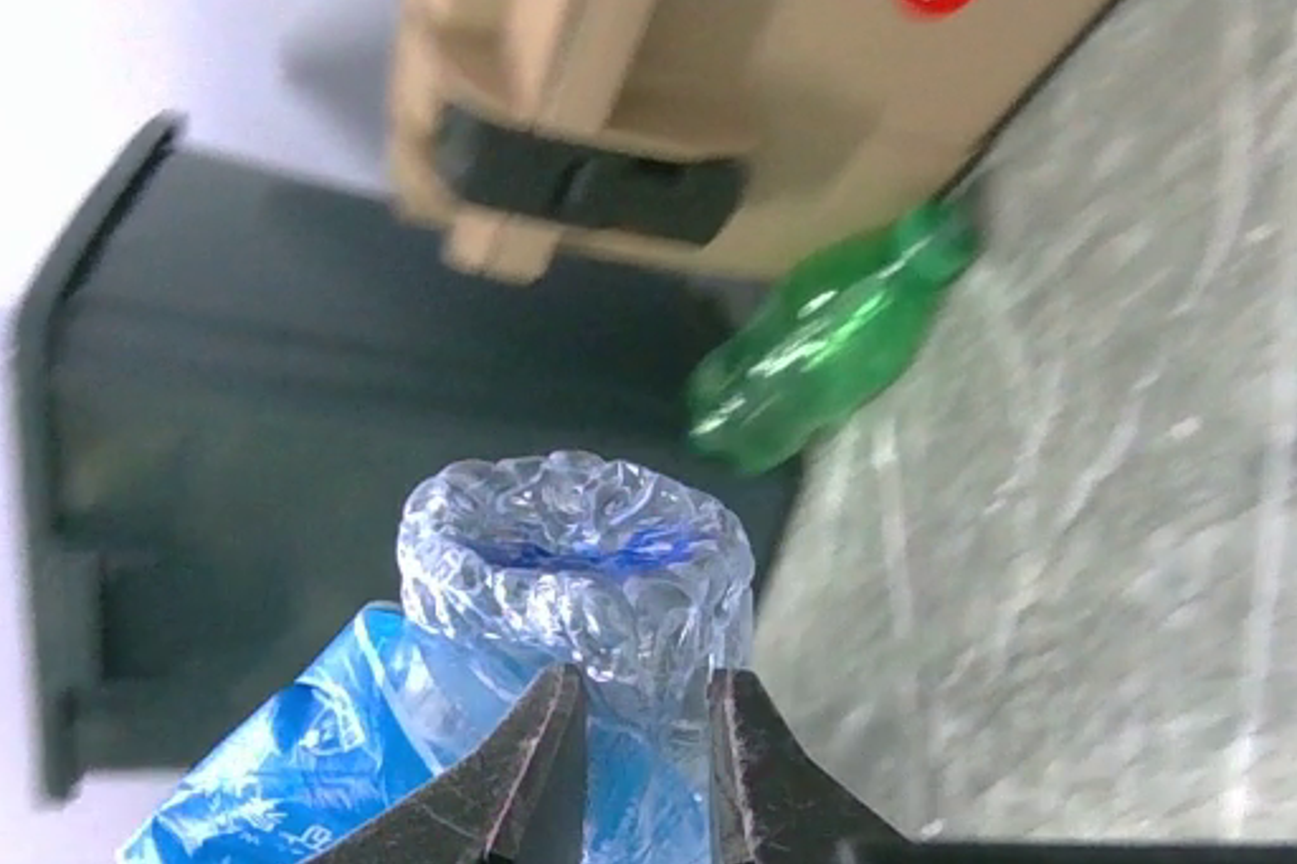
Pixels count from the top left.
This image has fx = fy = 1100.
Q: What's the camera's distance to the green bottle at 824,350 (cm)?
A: The green bottle at 824,350 sits about 46.0 centimetres away.
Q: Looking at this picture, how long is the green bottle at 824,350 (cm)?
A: 15.8 centimetres.
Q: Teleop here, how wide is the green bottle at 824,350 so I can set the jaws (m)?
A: Around 0.063 metres across.
